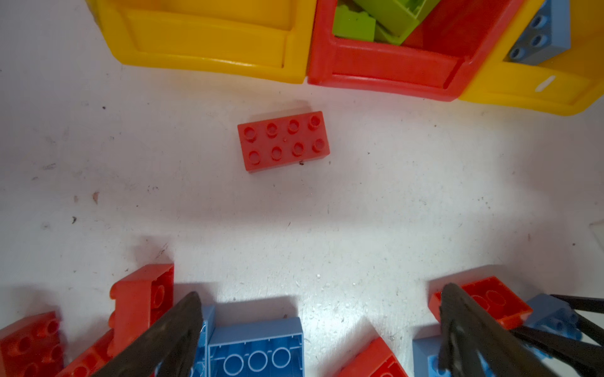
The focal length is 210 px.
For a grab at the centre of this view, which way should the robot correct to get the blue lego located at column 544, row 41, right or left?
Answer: right
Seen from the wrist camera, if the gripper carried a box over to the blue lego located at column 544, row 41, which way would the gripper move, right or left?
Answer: right
